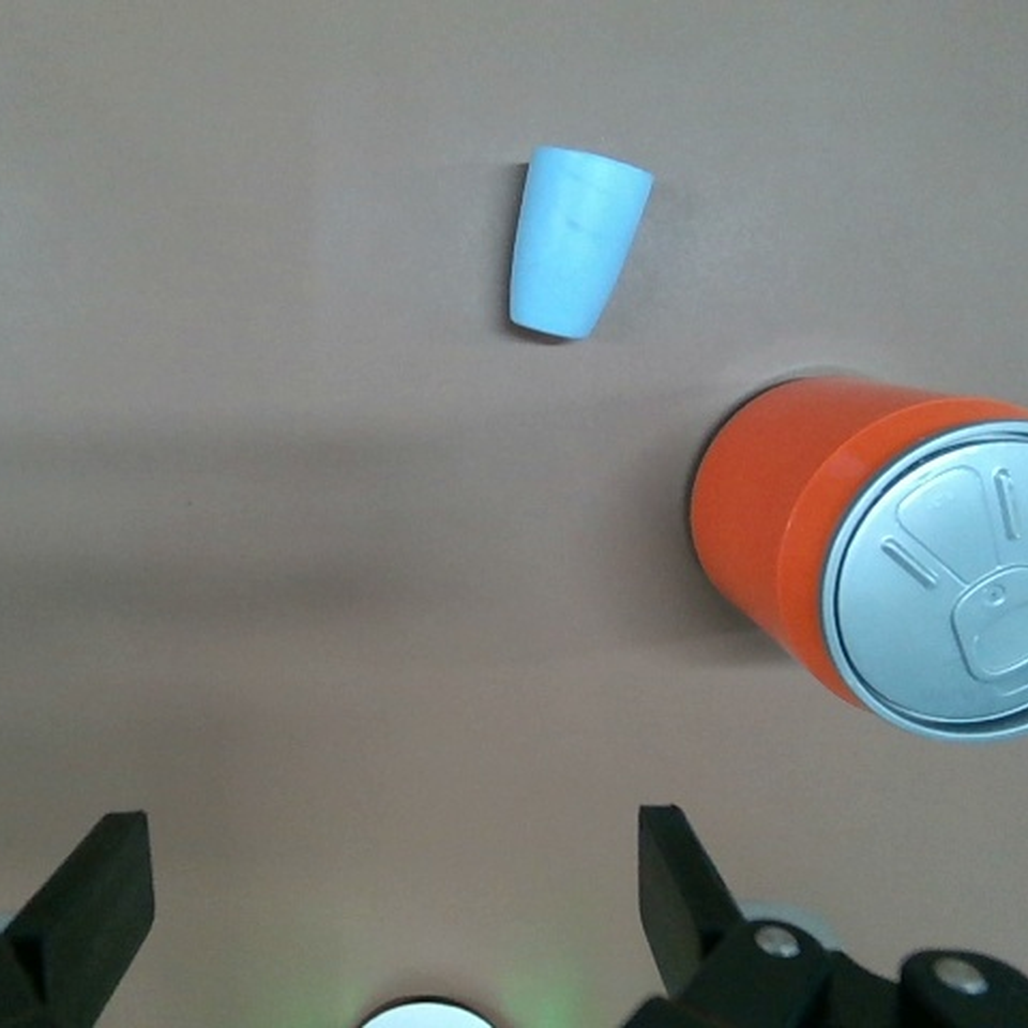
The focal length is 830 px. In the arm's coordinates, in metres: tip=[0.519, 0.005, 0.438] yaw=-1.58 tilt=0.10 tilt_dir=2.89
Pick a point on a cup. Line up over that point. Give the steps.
Cup: pixel (581, 198)
Where the gripper would land: (444, 466)
Gap right in the image ≈ 0.085 m
Gap up in the image ≈ 0.173 m
Image right, in the arm's axes = (cos(yaw), sin(yaw)) = (cos(-1.58), sin(-1.58)) = (-0.009, -1.000)
Image up, in the arm's axes = (-sin(yaw), cos(yaw)) = (1.000, -0.009)
Move = gap right * image right + gap up * image up = 0.085 * (-0.009, -1.000) + 0.173 * (1.000, -0.009) = (0.172, -0.087) m
Target = tip + move = (0.519, 0.005) + (0.172, -0.087) = (0.691, -0.082) m
Distance to move = sqrt(0.172^2 + (-0.087)^2) = 0.193 m
Already lined up (within 0.02 m)? 0.193 >= 0.02, so no
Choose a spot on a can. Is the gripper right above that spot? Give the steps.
Can: pixel (928, 545)
Where the gripper would land: (444, 466)
Gap right in the image ≈ 0.239 m
Gap up in the image ≈ -0.008 m
Image right, in the arm's axes = (cos(yaw), sin(yaw)) = (cos(-1.58), sin(-1.58)) = (-0.009, -1.000)
Image up, in the arm's axes = (-sin(yaw), cos(yaw)) = (1.000, -0.009)
Move = gap right * image right + gap up * image up = 0.239 * (-0.009, -1.000) + (-0.008) * (1.000, -0.009) = (-0.010, -0.239) m
Target = tip + move = (0.519, 0.005) + (-0.010, -0.239) = (0.509, -0.234) m
Distance to move = sqrt((-0.010)^2 + (-0.239)^2) = 0.239 m
Lined up (within 0.02 m)? 0.239 >= 0.02, so no
